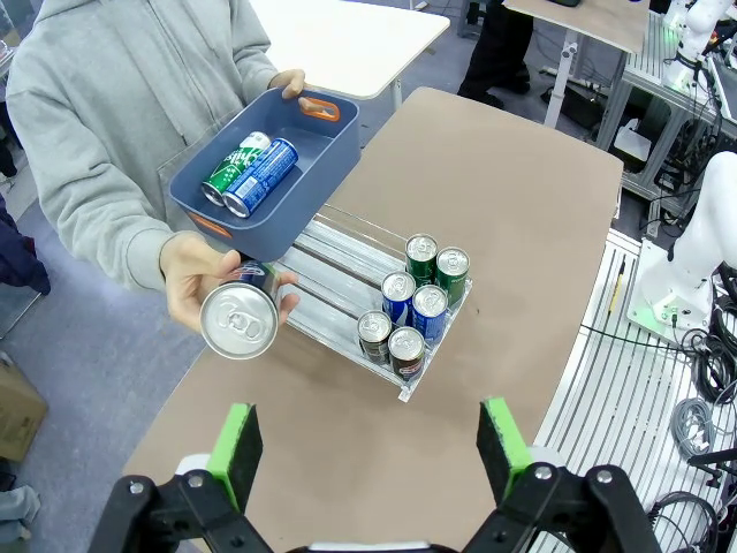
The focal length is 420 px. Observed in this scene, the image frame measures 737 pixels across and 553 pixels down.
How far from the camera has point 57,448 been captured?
147.1 cm

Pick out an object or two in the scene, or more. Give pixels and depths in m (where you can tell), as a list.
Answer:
- dark can [238,322]
- loose green can [236,172]: 0.594 m
- loose blue can [263,177]: 0.588 m

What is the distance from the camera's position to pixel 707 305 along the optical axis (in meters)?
0.738

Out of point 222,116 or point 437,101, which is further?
point 437,101

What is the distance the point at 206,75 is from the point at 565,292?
2.504ft

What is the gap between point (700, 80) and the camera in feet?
3.810

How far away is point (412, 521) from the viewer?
0.570 m

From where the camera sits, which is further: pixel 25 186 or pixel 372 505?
pixel 25 186

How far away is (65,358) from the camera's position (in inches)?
67.54

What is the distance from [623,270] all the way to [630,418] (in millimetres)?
375

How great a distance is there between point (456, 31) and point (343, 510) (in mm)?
3360

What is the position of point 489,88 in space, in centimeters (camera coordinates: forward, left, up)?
(219.8, -70.5, 112.4)

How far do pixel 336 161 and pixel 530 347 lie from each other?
0.456 meters

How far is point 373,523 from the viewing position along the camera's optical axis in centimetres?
57.3

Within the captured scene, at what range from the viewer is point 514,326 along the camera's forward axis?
2.348 feet

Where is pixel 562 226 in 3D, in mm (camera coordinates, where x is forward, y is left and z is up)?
(812, -408, 112)

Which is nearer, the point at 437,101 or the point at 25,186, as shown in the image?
the point at 437,101

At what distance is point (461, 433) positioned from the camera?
0.634 m
